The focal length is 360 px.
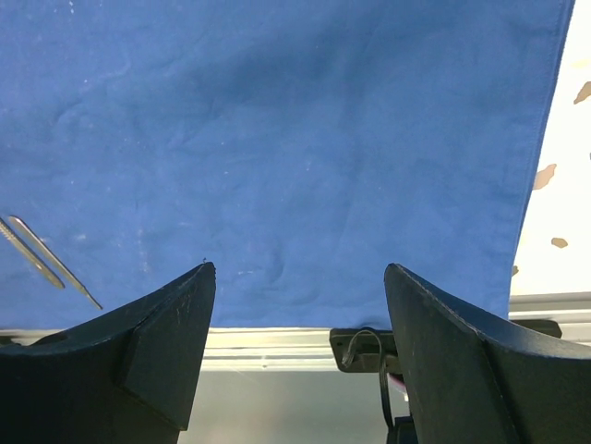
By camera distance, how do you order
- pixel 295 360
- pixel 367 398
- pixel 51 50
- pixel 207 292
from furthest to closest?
pixel 367 398 → pixel 295 360 → pixel 51 50 → pixel 207 292

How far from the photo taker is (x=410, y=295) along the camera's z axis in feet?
0.379

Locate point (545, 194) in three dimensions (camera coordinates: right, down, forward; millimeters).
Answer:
(156, -21, 232)

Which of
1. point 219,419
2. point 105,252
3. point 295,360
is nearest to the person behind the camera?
point 105,252

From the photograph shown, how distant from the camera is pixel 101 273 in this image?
0.336m

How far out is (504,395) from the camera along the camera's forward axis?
6.2 centimetres

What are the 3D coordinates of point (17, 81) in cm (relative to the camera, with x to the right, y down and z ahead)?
(-16.9, -8.6, 21.2)

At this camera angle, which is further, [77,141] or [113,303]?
[113,303]

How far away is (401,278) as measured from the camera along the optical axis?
0.128 meters

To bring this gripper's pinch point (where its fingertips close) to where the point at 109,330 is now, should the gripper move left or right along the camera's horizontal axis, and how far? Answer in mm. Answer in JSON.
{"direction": "left", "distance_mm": 42}

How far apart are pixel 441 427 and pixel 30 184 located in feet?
1.023

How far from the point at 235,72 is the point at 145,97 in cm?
5.8

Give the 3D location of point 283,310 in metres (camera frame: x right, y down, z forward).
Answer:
(-0.018, 0.077, 0.338)

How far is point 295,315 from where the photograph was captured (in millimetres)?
342

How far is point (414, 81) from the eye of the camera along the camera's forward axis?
19.2cm

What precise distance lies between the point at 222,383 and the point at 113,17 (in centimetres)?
40.9

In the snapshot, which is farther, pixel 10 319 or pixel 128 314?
pixel 10 319

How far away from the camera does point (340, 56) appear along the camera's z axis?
0.613 ft

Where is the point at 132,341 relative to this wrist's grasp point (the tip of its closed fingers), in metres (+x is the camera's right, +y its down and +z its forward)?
(-0.036, 0.007, -0.071)

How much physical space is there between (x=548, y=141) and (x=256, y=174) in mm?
178

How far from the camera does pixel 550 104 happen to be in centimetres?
19.2

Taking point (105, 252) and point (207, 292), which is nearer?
point (207, 292)

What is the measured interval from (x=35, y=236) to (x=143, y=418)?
303 millimetres

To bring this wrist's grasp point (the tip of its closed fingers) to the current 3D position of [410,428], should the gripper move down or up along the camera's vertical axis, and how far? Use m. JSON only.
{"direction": "down", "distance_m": 0.131}

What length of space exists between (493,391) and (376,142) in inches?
6.77

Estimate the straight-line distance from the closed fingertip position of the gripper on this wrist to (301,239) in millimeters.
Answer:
128

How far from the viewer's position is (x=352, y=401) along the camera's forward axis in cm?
44.3
